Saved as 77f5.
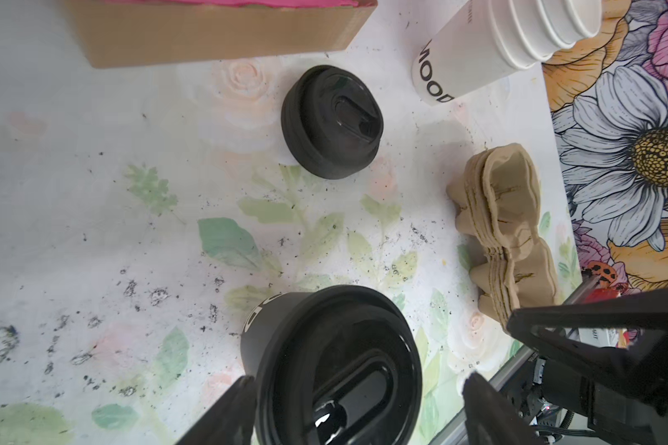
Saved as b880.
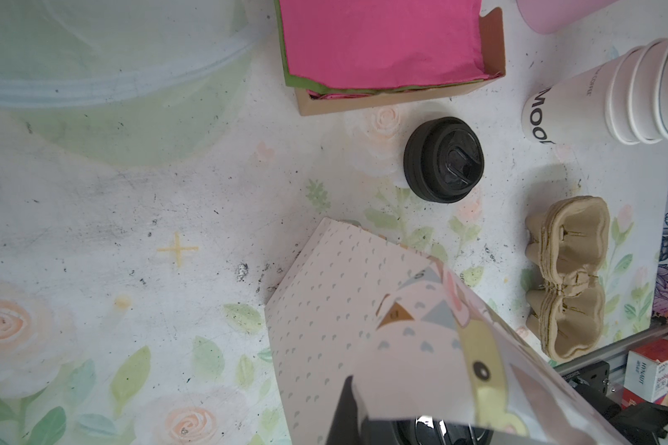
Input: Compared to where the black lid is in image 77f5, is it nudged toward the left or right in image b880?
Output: right
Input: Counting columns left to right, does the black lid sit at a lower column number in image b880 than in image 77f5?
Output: no
